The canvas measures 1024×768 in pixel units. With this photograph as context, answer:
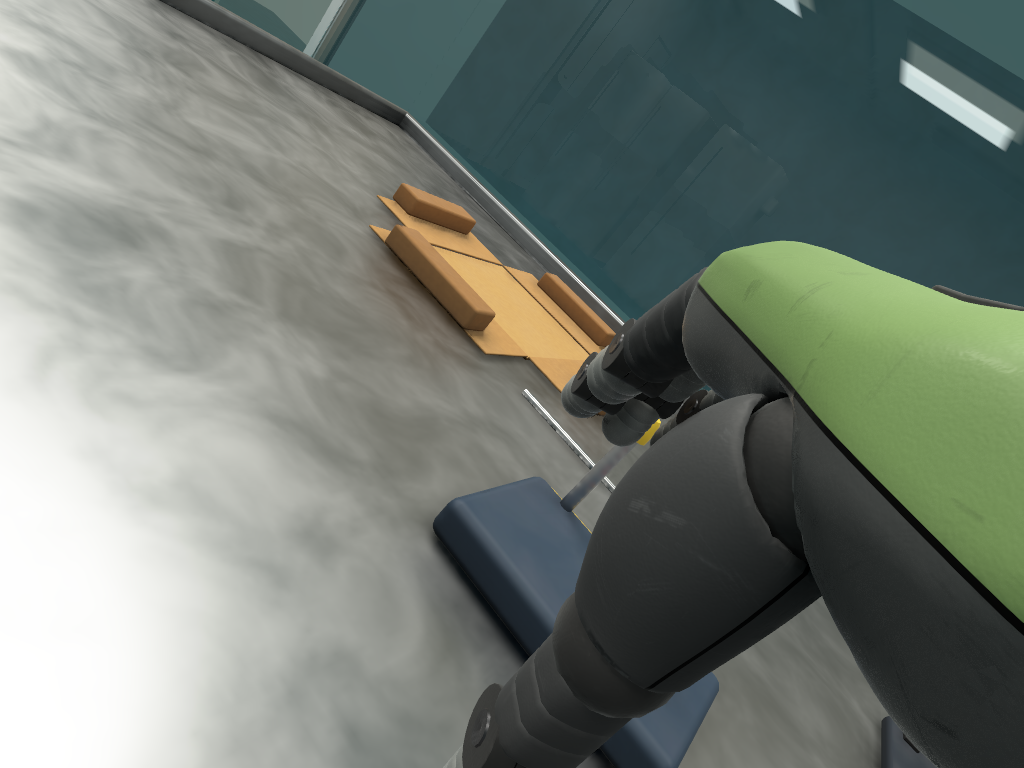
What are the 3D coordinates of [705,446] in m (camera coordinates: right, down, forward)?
(0.026, 0.008, 0.089)

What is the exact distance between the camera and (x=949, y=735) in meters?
0.059

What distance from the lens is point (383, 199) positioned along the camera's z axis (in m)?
0.657

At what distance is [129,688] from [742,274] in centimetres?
17.7

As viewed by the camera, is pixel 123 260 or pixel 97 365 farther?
pixel 123 260

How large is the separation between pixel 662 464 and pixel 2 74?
44.8cm

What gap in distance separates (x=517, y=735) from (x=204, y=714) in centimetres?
10.6

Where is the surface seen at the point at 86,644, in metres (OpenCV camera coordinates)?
(-0.110, 0.067, 0.175)

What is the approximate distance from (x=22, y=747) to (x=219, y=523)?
0.293ft

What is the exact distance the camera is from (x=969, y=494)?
0.189 ft

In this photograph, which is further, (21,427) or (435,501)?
(435,501)

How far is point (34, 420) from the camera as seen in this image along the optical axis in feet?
0.708

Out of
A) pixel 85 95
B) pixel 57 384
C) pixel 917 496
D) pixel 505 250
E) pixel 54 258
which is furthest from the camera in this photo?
pixel 505 250

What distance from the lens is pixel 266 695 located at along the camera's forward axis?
0.642 ft

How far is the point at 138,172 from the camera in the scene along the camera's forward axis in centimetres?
38.7

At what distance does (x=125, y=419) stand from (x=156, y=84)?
38.5 centimetres

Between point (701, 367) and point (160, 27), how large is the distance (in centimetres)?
70.9

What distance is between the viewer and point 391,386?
388mm

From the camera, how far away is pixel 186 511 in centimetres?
22.7

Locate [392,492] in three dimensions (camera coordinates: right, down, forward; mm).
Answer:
(-55, 50, 311)

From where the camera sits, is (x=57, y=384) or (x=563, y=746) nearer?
(x=563, y=746)

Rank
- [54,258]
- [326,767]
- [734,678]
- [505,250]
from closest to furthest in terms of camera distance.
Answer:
[326,767] < [54,258] < [734,678] < [505,250]

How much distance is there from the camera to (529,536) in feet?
1.031
